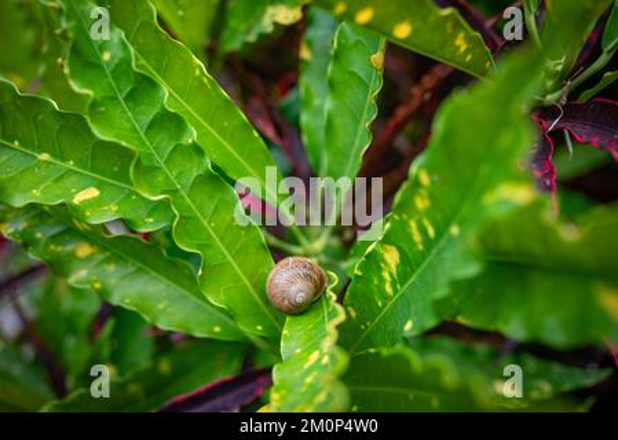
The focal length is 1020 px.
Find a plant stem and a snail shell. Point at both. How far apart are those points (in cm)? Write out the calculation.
Plant stem: pixel (284, 245), depth ≈ 55.8 cm
Snail shell: pixel (295, 285), depth ≈ 47.6 cm
Offset in the image plane ≈ 1.8 cm
Depth offset = 55.8 - 47.6 = 8.2 cm
Straight-line distance = sqrt(offset in the image plane^2 + depth offset^2) = sqrt(1.8^2 + 8.2^2) = 8.4 cm
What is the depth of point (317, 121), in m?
0.595
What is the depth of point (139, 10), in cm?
49.6
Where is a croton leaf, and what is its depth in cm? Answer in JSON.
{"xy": [443, 209], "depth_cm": 41.7}
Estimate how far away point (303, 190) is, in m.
0.620
